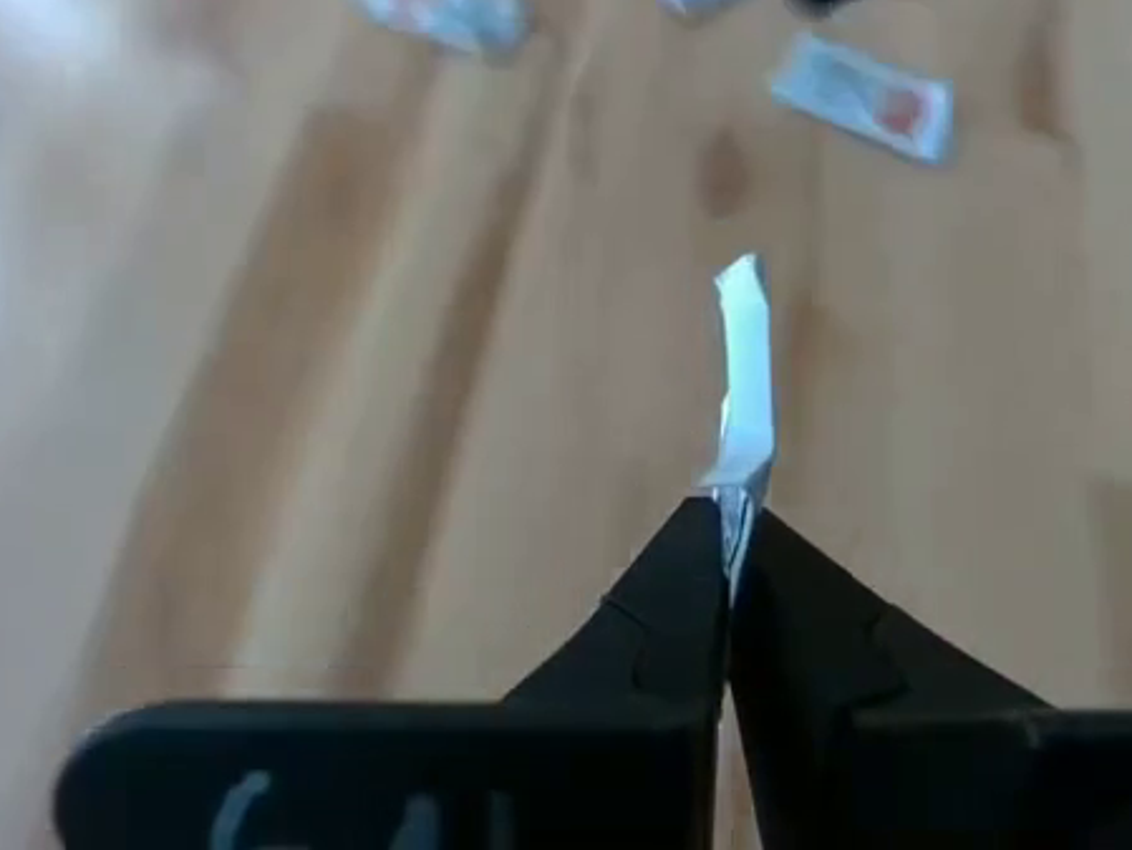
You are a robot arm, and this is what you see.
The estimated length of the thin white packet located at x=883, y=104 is 6.7 cm.
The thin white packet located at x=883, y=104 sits 30.2 cm from the camera.
